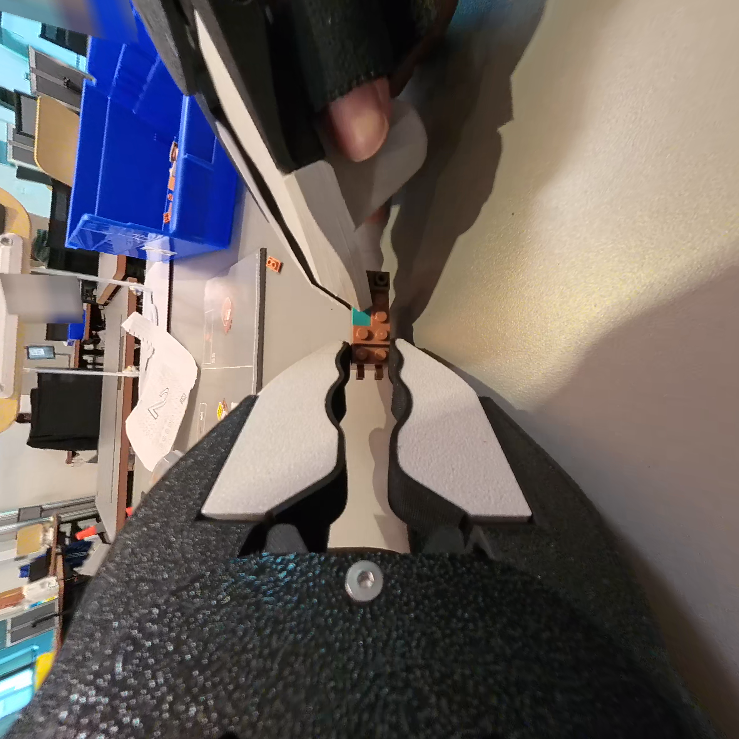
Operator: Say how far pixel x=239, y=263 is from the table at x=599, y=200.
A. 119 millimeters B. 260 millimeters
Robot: B. 260 millimeters
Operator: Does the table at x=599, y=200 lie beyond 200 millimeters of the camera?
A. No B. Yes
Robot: A. No
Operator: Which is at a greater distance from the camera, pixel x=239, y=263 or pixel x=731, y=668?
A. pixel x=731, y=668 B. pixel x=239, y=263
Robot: B. pixel x=239, y=263
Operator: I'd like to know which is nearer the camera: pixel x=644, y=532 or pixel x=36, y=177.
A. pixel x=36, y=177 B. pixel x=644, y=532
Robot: B. pixel x=644, y=532
